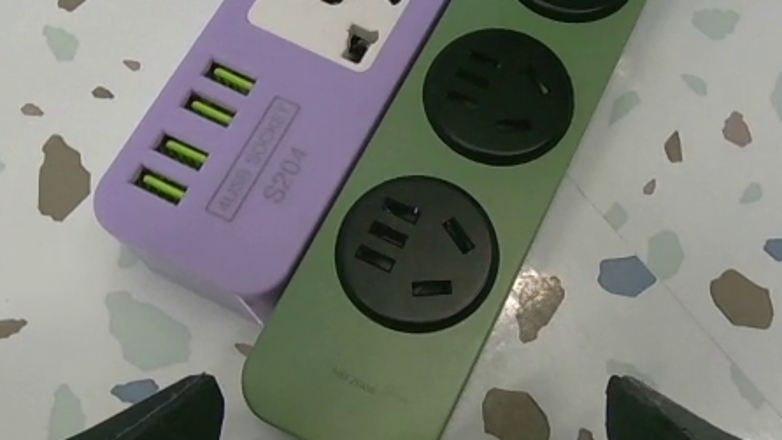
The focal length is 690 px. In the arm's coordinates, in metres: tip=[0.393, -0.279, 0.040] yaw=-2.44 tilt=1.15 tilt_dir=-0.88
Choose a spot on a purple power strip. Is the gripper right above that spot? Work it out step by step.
Purple power strip: pixel (234, 218)
Spot straight below the gripper: (411, 390)
Error right in the image ≈ -0.040 m
Error up in the image ≈ 0.038 m
Image right, in the arm's axes = (cos(yaw), sin(yaw)) = (cos(-2.44), sin(-2.44)) = (-0.764, -0.645)
Image up, in the arm's axes = (-sin(yaw), cos(yaw)) = (0.645, -0.764)
Move = error right × image right + error up × image up = -0.040 × (-0.764, -0.645) + 0.038 × (0.645, -0.764) = (0.055, -0.003) m
Goal = tip + move = (0.393, -0.279) + (0.055, -0.003) = (0.448, -0.282) m
Distance to move = √(0.055² + (-0.003)²) = 0.055 m
Lined up (within 0.02 m)? 0.055 ≥ 0.02, so no
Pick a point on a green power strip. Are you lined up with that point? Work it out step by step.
Green power strip: pixel (365, 351)
Spot straight below the gripper: (411, 390)
Error right in the image ≈ -0.010 m
Error up in the image ≈ 0.008 m
Image right, in the arm's axes = (cos(yaw), sin(yaw)) = (cos(-2.44), sin(-2.44)) = (-0.764, -0.645)
Image up, in the arm's axes = (-sin(yaw), cos(yaw)) = (0.645, -0.764)
Move = error right × image right + error up × image up = -0.010 × (-0.764, -0.645) + 0.008 × (0.645, -0.764) = (0.013, 0.000) m
Goal = tip + move = (0.393, -0.279) + (0.013, 0.000) = (0.406, -0.279) m
Distance to move = √(0.013² + 0.000²) = 0.013 m
Lined up (within 0.02 m)? 0.013 < 0.02, so yes
